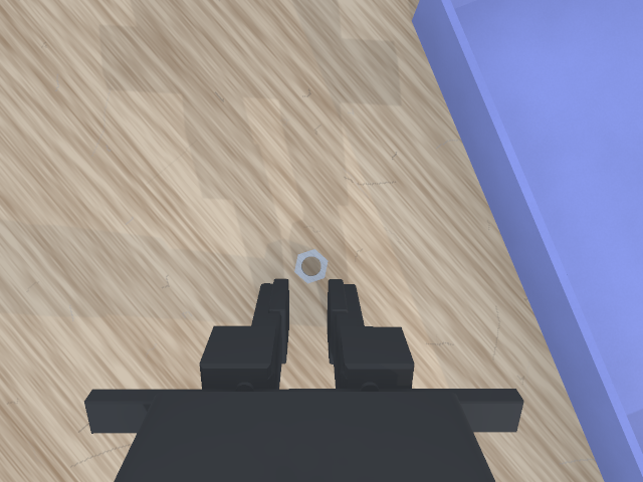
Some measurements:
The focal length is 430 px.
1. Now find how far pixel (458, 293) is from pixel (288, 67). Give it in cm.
Approximately 12.4 centimeters
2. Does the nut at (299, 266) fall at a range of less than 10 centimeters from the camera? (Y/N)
N
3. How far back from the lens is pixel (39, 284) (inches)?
Approximately 7.3 inches
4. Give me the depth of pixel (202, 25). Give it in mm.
Approximately 192 millimeters
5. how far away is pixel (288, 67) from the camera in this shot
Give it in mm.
Approximately 191 millimeters
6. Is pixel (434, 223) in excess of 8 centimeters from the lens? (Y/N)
Y
